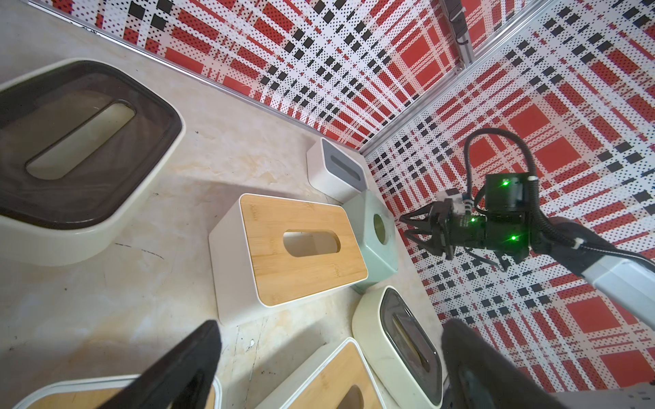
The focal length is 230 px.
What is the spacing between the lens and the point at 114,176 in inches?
8.49

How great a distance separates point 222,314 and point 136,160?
18.6 cm

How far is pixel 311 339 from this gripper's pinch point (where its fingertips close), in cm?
30.8

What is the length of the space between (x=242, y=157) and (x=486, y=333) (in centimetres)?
82.5

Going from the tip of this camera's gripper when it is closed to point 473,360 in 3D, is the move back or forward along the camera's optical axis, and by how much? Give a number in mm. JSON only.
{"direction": "back", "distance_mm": 19}

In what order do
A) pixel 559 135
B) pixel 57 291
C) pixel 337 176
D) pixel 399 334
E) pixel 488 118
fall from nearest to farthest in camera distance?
1. pixel 57 291
2. pixel 399 334
3. pixel 337 176
4. pixel 559 135
5. pixel 488 118

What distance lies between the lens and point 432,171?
0.823 meters

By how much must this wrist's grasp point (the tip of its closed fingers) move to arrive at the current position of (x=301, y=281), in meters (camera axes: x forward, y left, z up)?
(0.181, 0.036, -0.038)

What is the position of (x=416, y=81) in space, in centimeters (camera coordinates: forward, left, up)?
(76.2, -28.2, 37.5)

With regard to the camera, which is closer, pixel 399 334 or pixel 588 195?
pixel 399 334

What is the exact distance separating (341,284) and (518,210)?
305 mm

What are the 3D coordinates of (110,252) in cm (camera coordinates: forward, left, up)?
(24.1, 23.1, -4.9)

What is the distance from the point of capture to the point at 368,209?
1.636 ft

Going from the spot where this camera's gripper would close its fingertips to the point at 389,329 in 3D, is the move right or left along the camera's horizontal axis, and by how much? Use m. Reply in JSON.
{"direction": "right", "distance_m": 0.103}

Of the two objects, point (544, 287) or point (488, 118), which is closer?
point (544, 287)

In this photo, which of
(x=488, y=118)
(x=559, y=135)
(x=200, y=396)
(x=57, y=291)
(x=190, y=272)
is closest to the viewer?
(x=200, y=396)

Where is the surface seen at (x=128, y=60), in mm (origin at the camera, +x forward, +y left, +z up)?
(367, 325, 213)

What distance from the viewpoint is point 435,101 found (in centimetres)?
82.8

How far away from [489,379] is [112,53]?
546 mm

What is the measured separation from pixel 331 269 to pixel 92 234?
0.247 metres

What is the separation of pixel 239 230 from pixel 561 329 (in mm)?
827

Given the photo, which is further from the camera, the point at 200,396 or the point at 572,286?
the point at 572,286

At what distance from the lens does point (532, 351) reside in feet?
2.067

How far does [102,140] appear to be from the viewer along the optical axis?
0.227 meters

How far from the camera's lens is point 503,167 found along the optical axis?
2.273 ft

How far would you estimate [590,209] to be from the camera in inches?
22.72

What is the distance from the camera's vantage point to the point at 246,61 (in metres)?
0.528
